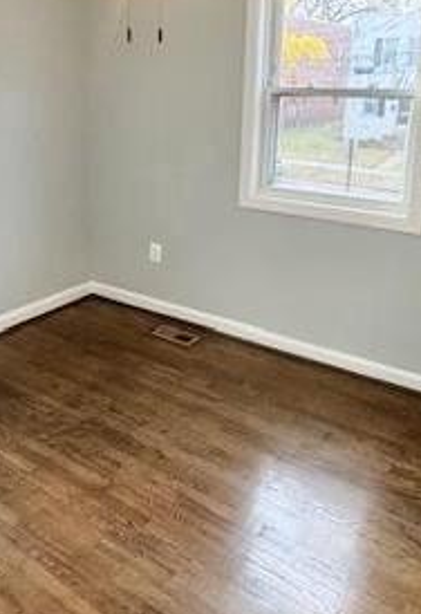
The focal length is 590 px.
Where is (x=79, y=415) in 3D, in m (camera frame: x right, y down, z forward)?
(-0.61, 0.48, 2.78)

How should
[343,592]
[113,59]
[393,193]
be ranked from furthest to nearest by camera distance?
1. [113,59]
2. [393,193]
3. [343,592]

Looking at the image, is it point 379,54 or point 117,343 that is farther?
point 117,343

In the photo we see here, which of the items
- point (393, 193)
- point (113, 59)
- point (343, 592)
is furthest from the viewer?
point (113, 59)

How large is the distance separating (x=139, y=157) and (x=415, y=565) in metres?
2.54

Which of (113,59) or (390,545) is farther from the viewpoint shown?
(113,59)

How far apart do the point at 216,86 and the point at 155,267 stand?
3.98 feet

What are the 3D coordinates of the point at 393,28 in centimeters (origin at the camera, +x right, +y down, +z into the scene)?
(84, -130, 259)

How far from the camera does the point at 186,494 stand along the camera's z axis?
2.32 metres

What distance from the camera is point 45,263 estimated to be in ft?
12.2

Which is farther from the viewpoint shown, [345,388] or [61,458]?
[345,388]

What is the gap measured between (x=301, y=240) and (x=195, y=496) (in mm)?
1447

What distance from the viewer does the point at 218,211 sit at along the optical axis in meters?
3.35

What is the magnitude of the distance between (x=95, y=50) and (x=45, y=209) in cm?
104

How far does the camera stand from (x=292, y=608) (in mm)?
1886

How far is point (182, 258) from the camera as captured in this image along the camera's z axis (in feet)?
11.8

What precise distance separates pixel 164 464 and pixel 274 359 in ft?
3.51

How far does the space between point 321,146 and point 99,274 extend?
5.97 feet

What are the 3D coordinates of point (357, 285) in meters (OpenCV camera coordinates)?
(0.75, -0.13, 3.04)

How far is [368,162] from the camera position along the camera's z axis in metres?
2.86

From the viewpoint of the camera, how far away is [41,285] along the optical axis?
375cm

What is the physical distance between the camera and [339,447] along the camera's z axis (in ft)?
8.62

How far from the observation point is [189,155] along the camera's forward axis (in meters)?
3.33
